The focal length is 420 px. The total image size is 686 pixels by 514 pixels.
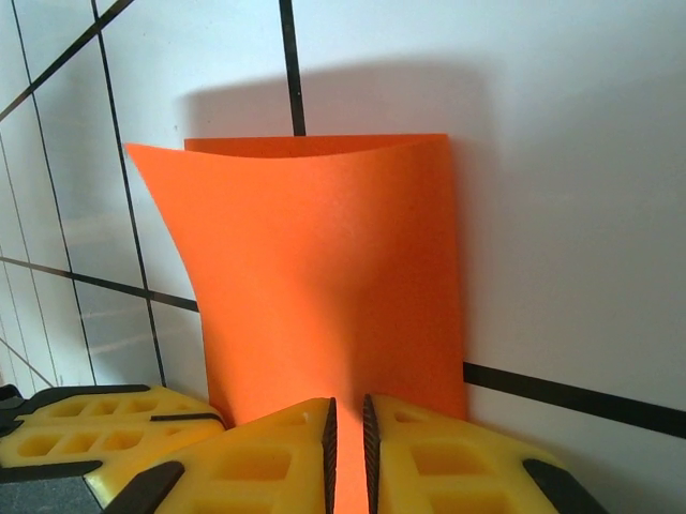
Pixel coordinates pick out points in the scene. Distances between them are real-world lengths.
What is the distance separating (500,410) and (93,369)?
0.244 metres

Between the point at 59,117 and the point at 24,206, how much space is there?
0.118 metres

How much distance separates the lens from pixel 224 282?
0.121m

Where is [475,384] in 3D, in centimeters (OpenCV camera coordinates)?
(2.4, 2.2, 7.7)

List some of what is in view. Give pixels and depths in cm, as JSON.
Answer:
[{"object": "paper", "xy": [322, 278], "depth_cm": 9.2}]

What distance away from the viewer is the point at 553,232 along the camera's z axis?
0.205ft

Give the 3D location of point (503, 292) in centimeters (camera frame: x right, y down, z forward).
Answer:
(2.6, 0.5, 6.9)

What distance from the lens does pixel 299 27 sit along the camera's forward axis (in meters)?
0.087

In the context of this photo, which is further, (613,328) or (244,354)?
(244,354)

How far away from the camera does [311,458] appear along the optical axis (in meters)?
0.064

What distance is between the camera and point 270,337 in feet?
0.371

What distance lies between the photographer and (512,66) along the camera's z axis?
6.1 centimetres

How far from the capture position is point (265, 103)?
9.9 centimetres

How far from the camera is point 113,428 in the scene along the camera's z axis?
0.130m

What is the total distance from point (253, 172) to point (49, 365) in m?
0.327

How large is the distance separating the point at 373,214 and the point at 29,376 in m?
0.455

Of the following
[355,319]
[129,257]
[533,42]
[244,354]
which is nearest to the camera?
[533,42]

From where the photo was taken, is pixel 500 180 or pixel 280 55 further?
pixel 280 55
